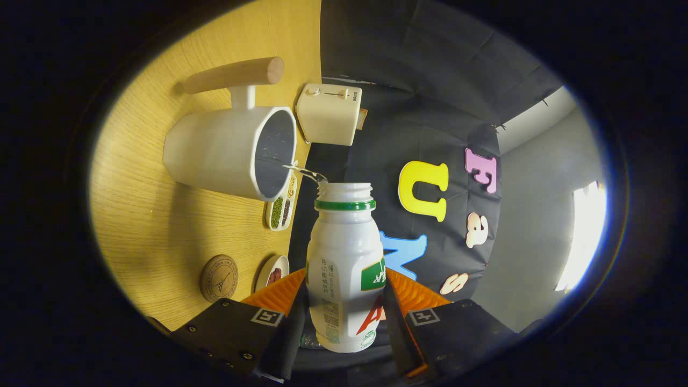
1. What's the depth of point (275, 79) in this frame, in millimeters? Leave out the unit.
62
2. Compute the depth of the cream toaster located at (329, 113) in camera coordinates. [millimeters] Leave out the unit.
346
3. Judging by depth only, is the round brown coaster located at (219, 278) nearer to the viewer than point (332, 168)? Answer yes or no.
yes
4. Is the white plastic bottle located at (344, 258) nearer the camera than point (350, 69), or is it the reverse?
white plastic bottle located at (344, 258)
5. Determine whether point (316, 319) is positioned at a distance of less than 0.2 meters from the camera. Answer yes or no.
yes
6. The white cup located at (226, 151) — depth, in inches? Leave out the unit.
2.8
